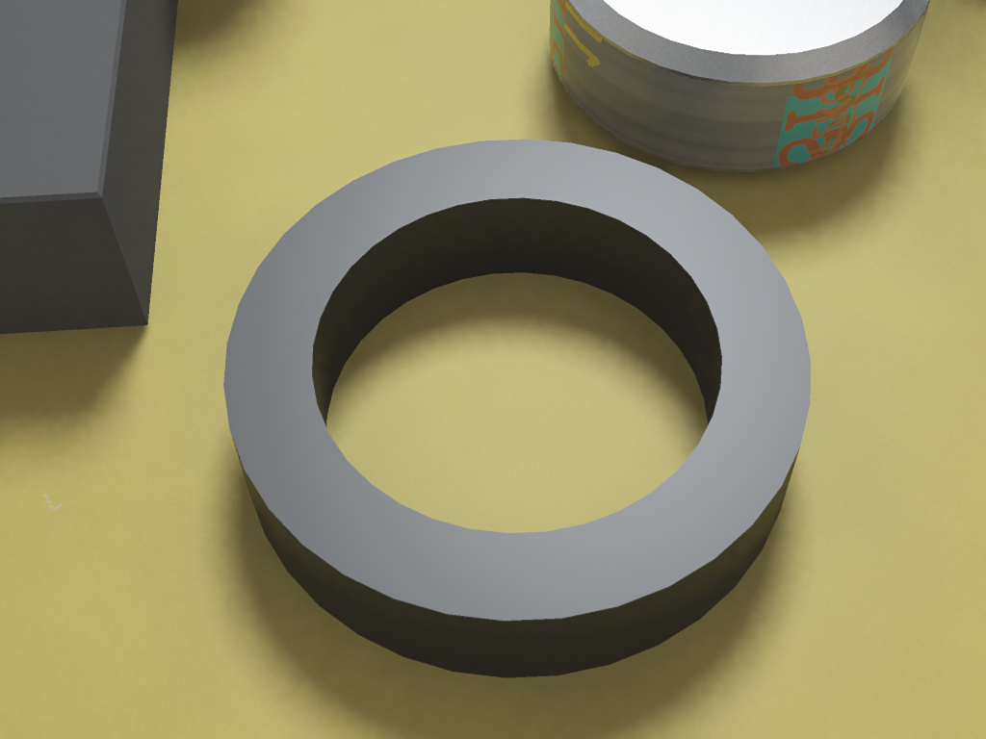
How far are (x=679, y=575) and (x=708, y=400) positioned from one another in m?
0.05

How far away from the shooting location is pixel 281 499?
9.71 inches

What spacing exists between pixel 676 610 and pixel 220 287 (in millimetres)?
122

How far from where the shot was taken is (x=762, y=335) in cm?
26.5

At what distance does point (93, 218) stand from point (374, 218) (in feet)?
0.18

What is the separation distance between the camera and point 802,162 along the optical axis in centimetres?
31.5

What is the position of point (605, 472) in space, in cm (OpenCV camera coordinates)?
(2.2, 2.0, 27.7)

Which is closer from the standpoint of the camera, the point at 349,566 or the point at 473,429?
the point at 349,566

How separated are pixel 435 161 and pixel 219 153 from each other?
6.2cm

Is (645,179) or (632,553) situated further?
(645,179)

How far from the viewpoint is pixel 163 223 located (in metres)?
0.32

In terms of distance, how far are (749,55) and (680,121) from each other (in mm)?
22

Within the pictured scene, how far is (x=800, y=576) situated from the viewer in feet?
0.86

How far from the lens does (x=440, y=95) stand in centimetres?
33.6

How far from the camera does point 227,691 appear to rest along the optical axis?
252mm

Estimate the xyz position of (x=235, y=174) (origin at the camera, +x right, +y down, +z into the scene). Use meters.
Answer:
(-0.058, -0.044, 0.323)

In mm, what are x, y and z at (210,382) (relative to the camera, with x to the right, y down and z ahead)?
(-58, 3, 290)

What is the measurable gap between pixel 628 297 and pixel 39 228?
119 mm

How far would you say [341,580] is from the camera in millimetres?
242

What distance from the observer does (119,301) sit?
11.44 inches
